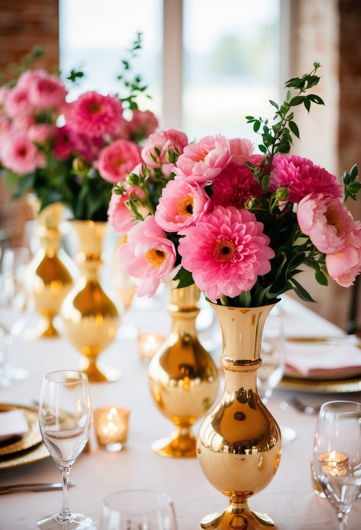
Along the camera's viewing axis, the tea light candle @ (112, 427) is 1.6 metres out.
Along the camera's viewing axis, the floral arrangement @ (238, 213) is 1.2 metres out.
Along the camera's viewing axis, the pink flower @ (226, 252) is 1.2 metres out.
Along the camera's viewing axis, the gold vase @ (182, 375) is 1.5 metres out.
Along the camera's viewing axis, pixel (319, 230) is 1.2 metres out.
